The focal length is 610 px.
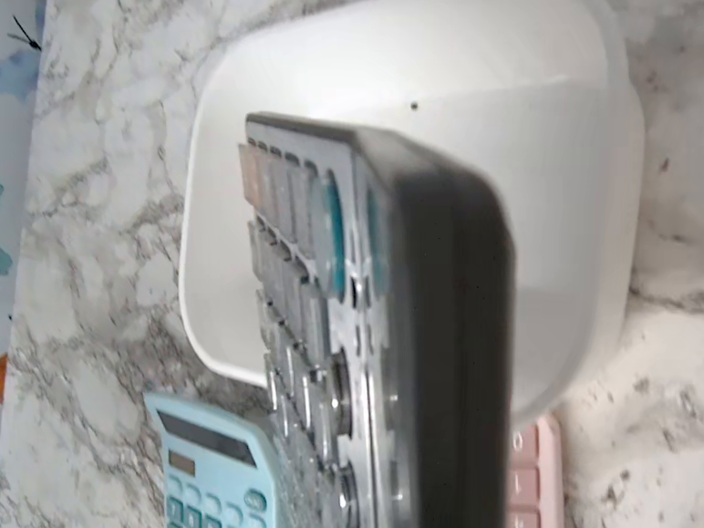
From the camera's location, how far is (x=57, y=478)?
583 mm

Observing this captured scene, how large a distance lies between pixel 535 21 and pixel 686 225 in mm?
96

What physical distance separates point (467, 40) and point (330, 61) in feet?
0.273

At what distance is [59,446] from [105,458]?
0.082m

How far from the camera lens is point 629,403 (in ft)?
0.786

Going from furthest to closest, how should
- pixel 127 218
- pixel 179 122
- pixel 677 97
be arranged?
pixel 127 218, pixel 179 122, pixel 677 97

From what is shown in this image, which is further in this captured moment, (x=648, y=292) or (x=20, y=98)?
(x=20, y=98)

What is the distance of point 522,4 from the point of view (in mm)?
235

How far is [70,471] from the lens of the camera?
568mm

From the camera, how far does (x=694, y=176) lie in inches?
9.29

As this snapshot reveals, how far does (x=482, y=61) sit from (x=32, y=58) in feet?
2.064

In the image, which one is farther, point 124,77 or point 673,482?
point 124,77

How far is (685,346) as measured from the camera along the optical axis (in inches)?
8.98

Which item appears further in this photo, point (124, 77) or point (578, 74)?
point (124, 77)

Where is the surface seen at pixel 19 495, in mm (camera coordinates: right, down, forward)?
(-326, 219, 636)

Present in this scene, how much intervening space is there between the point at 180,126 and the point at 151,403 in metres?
0.200

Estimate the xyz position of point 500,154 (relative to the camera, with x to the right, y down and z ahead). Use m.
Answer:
(0.073, -0.047, 0.292)

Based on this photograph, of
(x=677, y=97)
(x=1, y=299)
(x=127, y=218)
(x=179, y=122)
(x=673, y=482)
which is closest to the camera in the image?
(x=673, y=482)

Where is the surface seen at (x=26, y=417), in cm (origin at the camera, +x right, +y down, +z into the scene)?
(-31.6, 14.6, 63.9)

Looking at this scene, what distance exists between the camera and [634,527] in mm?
232

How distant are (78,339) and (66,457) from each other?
10.1cm

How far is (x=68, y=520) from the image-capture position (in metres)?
0.563

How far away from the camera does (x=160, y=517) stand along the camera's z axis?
46.5 centimetres
